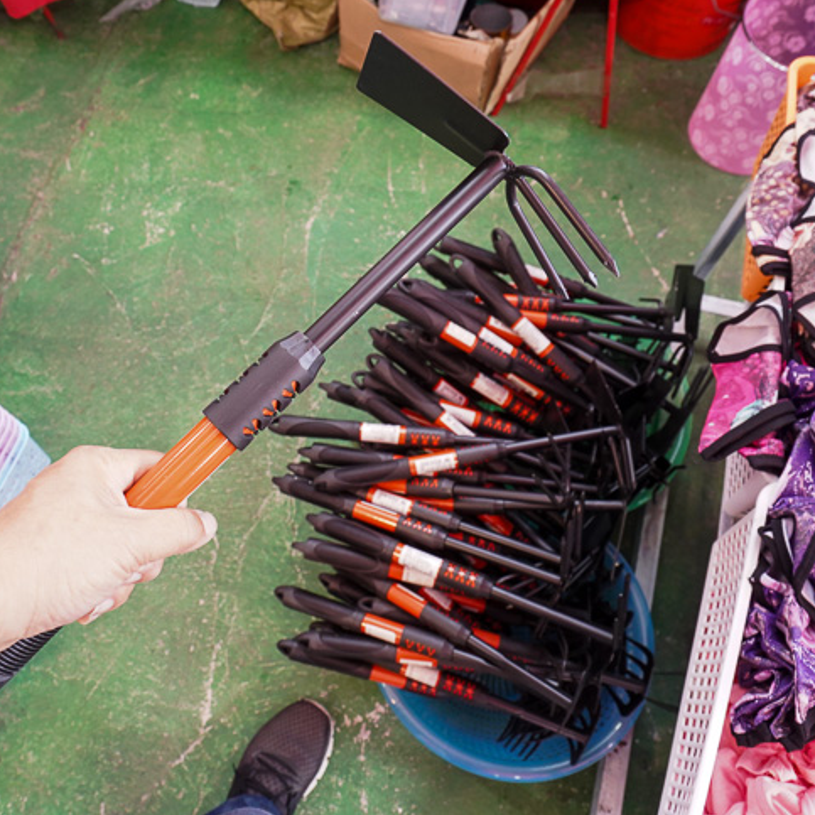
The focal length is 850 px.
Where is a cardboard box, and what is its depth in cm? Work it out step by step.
Pixel: (437, 48)
Edge pixels: (340, 17), (530, 61)
Size in the image = √((530 - 340)² + (61 - 17)²) = 195 px
Physical size ≈ 27.9 cm
Distance from the camera = focal length × physical size / size in the image = 850 × 27.9 / 195 = 121.6 cm
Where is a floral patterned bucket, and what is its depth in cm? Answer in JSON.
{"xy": [768, 63], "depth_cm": 108.0}
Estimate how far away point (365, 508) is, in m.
0.793
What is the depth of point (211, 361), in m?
1.135
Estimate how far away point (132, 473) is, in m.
0.643
